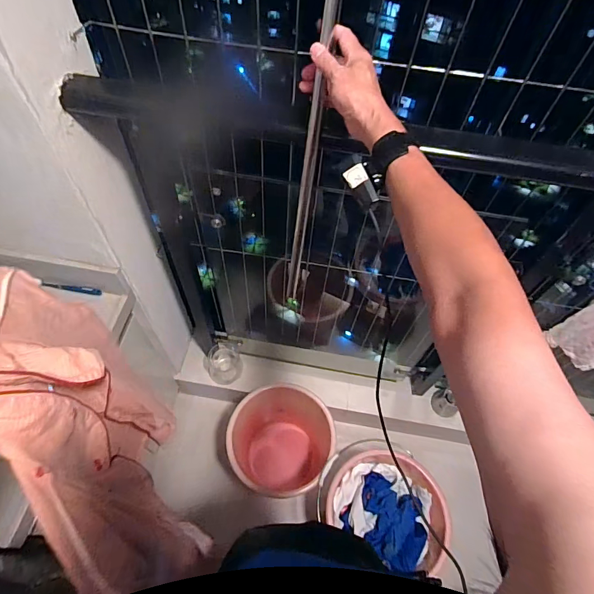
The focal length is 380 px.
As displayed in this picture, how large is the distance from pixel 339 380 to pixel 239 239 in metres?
0.73

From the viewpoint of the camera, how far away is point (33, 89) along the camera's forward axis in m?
0.59

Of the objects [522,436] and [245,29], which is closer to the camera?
[522,436]

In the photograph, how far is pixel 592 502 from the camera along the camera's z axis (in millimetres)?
211

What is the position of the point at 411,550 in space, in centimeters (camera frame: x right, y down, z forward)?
(33.2, 73.2, 110.6)

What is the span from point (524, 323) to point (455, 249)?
0.09m

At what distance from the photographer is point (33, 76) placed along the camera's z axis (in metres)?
0.58

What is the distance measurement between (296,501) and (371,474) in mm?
396

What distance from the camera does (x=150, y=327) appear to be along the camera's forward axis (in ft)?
3.83

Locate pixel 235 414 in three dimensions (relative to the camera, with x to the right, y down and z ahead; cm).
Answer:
(-20.0, 38.0, 123.6)

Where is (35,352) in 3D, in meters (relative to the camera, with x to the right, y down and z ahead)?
(-0.286, 0.061, 0.418)

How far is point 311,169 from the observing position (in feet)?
2.07

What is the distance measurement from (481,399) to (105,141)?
87.1cm

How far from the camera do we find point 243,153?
84.7cm

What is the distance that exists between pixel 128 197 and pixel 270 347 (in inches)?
31.24

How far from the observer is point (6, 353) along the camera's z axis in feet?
1.29

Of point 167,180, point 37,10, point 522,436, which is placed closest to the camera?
point 522,436

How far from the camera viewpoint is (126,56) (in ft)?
2.27

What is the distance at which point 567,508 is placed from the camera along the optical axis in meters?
0.21

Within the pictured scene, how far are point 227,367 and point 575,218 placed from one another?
1.18 meters

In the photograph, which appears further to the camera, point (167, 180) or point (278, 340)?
point (278, 340)

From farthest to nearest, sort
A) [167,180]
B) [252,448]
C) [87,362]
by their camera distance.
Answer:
1. [252,448]
2. [167,180]
3. [87,362]

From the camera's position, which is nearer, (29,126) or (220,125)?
(29,126)
